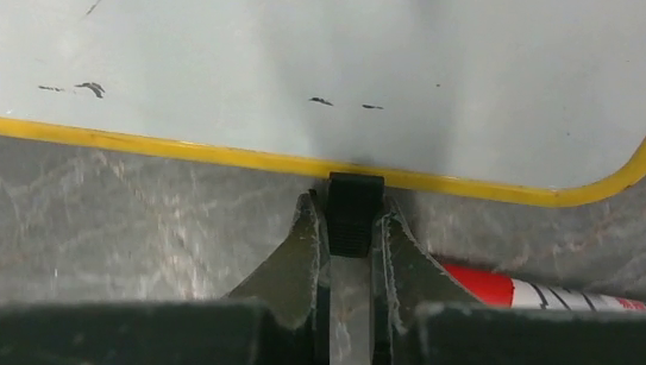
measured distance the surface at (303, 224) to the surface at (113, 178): 72 mm
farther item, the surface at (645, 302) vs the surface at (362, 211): the surface at (645, 302)
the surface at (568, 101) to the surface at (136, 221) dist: 127 mm
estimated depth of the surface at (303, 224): 118 mm
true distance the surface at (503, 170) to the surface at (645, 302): 63 mm
